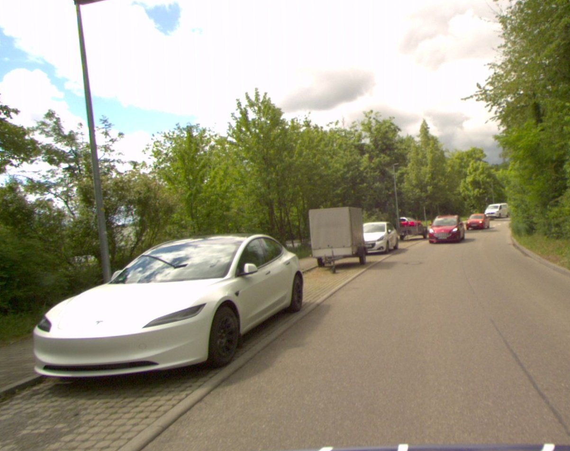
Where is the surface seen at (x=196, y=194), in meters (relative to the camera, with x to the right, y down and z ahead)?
(-2.56, -1.01, 15.31)

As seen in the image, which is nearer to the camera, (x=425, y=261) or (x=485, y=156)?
(x=425, y=261)

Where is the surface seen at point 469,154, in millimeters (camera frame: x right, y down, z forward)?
(30505, -11838, 66279)

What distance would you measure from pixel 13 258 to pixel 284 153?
12.9 metres

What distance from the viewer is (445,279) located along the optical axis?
11.1 metres

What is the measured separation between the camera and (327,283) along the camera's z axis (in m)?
11.9

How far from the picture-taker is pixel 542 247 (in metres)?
14.9

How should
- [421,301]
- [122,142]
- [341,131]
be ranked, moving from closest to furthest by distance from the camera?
[421,301] < [122,142] < [341,131]

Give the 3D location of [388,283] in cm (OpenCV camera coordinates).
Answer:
(283, 157, 1131)

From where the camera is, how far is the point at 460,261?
49.8 ft

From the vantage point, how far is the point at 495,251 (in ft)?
60.1

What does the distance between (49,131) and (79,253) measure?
351 cm

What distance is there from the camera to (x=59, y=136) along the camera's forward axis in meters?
13.7

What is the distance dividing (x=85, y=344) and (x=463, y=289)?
7615mm

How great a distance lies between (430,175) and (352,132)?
8303 mm

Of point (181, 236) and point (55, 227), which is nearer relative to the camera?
point (55, 227)

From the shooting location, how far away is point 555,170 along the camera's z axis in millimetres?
14625

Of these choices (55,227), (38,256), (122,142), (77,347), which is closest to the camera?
(77,347)

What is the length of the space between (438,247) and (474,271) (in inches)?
412

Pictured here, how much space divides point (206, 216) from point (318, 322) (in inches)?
393

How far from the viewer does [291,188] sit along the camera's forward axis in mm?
22789

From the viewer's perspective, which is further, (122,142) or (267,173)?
(267,173)

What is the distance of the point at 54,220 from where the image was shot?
10.4m
